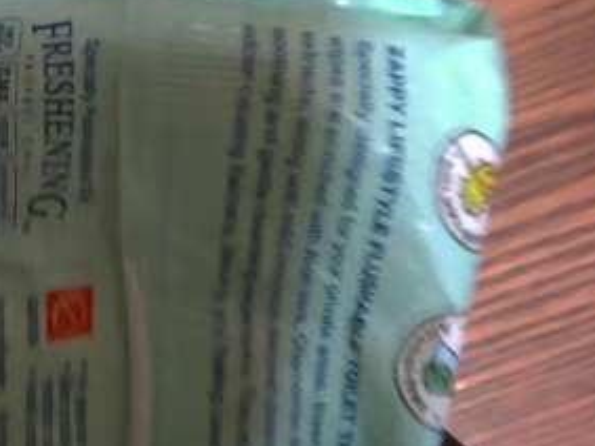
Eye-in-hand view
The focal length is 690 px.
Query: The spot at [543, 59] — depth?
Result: Around 13.0 centimeters.
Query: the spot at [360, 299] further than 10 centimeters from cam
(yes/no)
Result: No.
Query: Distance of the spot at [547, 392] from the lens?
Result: Around 14.9 centimeters.
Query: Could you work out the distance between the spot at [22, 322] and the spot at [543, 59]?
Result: Around 10.2 centimeters.
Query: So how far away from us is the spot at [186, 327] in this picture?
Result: Around 7.1 centimeters.
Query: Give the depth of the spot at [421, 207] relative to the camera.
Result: Around 7.6 centimeters.
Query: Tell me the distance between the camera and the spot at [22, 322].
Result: Around 6.7 centimeters.
